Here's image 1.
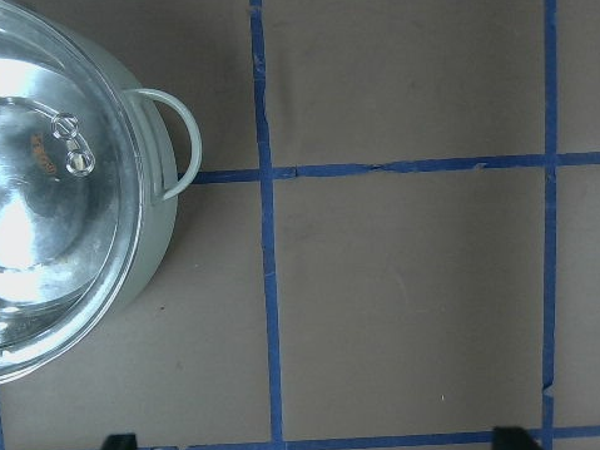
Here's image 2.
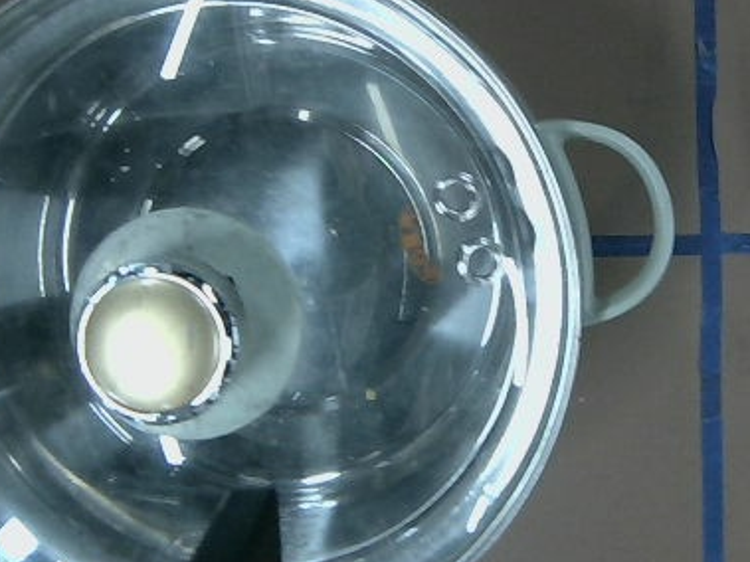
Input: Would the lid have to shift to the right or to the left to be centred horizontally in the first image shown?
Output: right
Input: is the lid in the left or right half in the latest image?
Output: left
